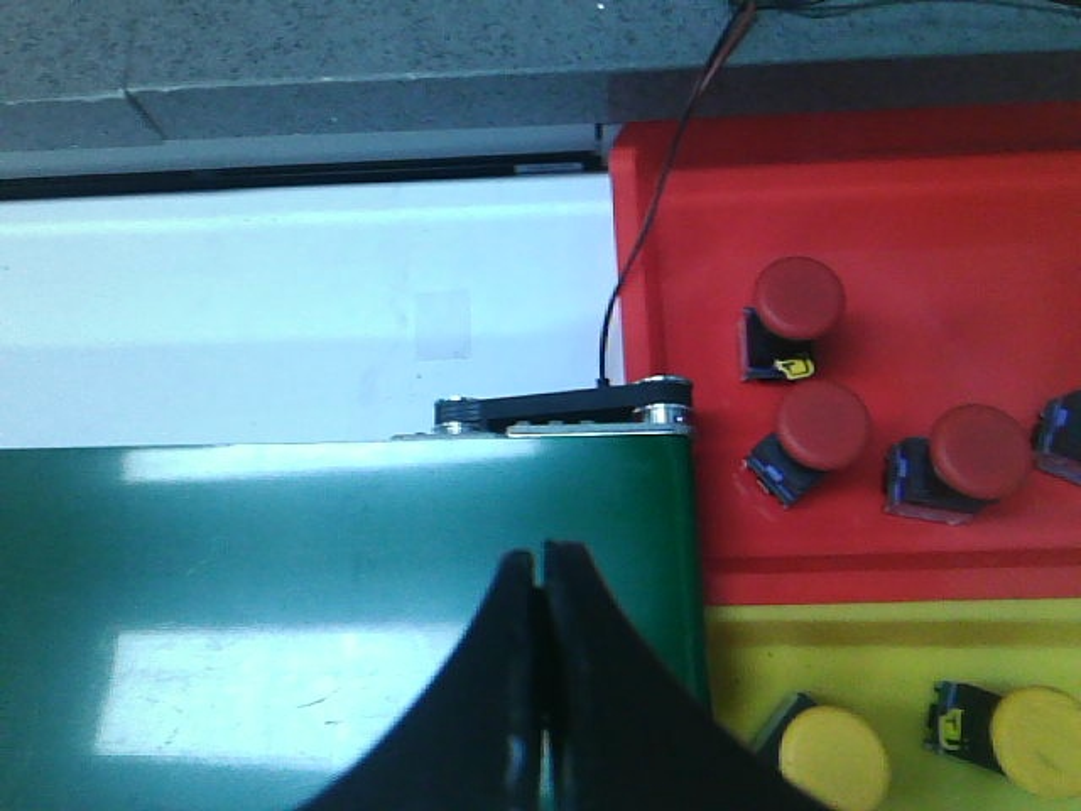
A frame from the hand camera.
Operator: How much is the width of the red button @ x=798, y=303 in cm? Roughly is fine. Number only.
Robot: 4
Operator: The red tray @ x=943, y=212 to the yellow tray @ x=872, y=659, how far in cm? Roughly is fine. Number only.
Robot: 23
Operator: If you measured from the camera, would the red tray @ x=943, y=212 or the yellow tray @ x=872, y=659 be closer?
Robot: yellow tray
